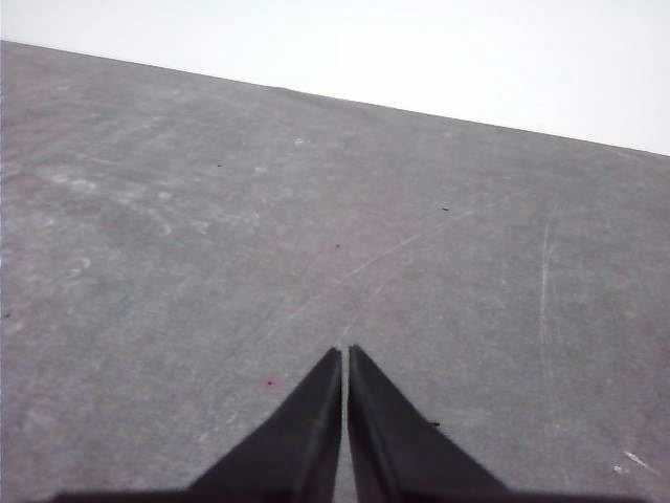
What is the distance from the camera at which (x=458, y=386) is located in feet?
0.886

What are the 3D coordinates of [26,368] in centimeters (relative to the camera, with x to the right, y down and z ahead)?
(-16.4, 6.1, 24.5)

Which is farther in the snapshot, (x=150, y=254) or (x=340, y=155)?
(x=340, y=155)

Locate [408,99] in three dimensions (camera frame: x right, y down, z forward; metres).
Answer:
(0.093, -0.218, 0.684)

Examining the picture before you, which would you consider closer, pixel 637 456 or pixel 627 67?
pixel 637 456

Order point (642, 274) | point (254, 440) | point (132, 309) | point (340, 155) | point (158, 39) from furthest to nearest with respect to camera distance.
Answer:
point (158, 39), point (340, 155), point (642, 274), point (132, 309), point (254, 440)

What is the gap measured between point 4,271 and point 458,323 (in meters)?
0.295

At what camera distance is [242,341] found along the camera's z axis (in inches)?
10.96

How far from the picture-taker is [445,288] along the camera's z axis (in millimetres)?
345

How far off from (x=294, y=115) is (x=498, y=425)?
1.560ft

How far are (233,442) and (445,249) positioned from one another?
0.761 ft

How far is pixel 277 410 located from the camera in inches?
3.59

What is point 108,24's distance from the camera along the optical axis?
0.712m

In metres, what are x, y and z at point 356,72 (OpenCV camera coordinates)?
(0.018, -0.253, 0.679)

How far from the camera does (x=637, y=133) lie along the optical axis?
0.647 m

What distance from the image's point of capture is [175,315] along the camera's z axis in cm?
28.9

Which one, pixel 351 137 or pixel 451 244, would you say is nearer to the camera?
pixel 451 244

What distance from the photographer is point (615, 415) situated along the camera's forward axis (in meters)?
0.266

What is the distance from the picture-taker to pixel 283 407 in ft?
0.303

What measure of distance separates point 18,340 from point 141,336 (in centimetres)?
6.3

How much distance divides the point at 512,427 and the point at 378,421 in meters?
0.195

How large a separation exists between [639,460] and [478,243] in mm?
200

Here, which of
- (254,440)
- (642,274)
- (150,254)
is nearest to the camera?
(254,440)
